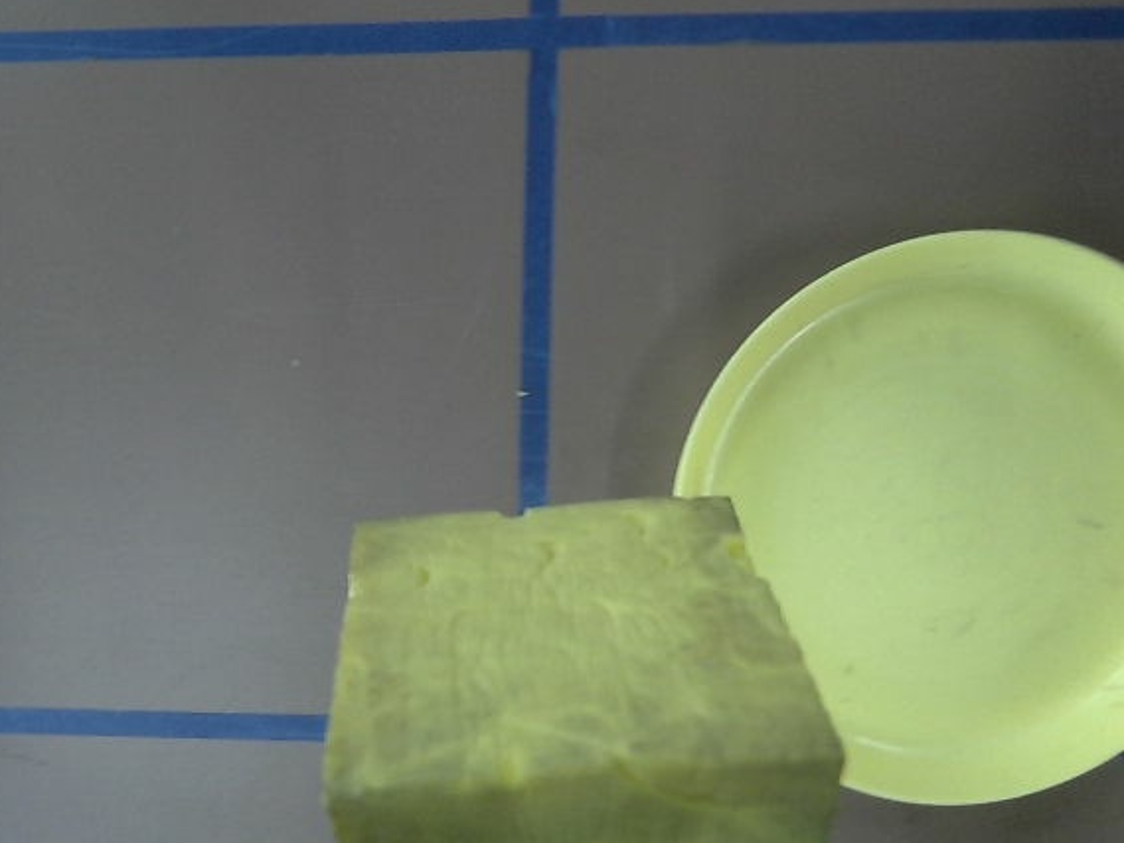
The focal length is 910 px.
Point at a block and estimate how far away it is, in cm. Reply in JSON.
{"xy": [579, 709], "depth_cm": 10.9}
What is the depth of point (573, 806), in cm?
10.2
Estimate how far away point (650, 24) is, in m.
0.299
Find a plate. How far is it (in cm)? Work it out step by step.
Location: (937, 526)
Endpoints: (898, 243), (898, 800)
Apparent size = 800 - 243 = 557 px
Physical size: about 18.2 cm
Distance = focal length * physical size / apparent size = 910 * 18.2 / 557 = 29.7 cm
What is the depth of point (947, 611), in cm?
31.1
